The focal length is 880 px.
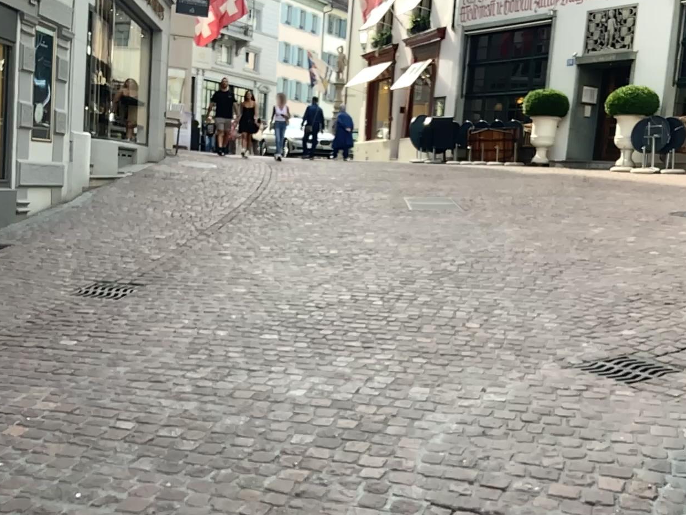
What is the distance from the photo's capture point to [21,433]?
364 centimetres

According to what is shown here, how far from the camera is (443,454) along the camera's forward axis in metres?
3.36

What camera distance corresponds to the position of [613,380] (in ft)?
14.3

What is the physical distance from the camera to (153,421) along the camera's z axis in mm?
3760

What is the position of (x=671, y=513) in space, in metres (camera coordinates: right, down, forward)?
(1.10, 0.85, 2.90)

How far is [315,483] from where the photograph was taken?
311 cm

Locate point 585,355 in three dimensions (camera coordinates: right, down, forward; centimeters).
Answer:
(132, 53, 477)

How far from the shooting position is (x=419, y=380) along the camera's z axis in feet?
14.1

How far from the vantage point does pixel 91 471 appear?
10.7 feet

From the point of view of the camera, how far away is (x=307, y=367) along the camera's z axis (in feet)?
14.9

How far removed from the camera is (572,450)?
342 centimetres
